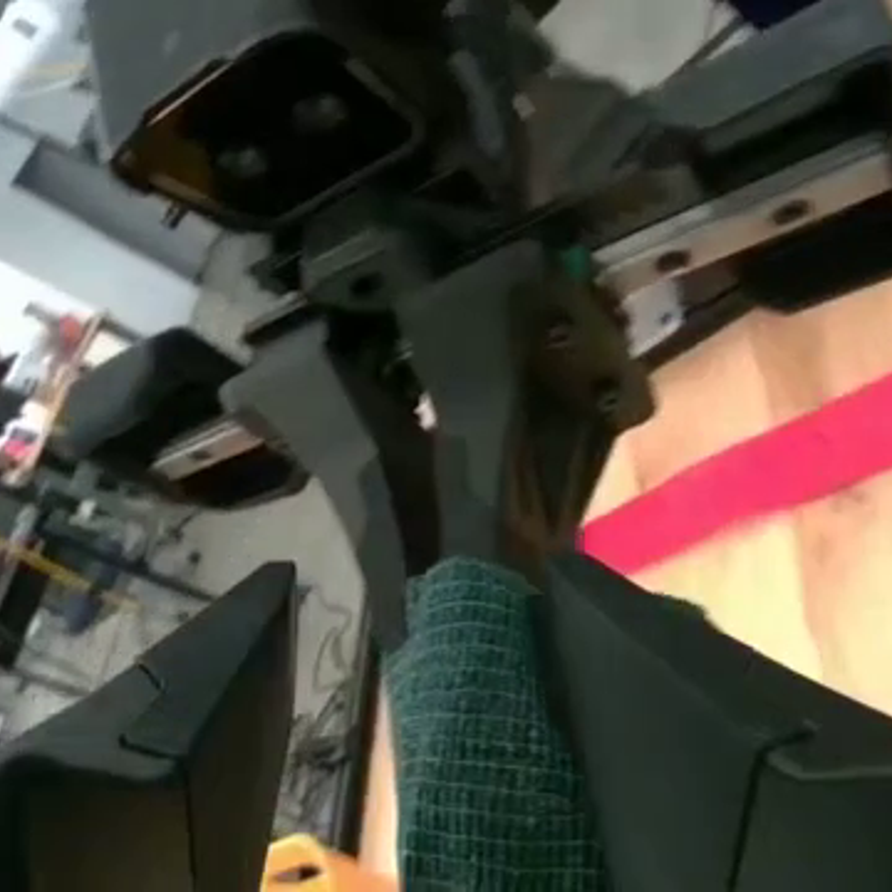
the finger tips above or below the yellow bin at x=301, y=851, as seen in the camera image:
above
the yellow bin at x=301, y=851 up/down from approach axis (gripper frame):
0.299 m down
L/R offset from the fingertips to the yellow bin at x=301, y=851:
0.040 m to the left
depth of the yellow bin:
0.438 m
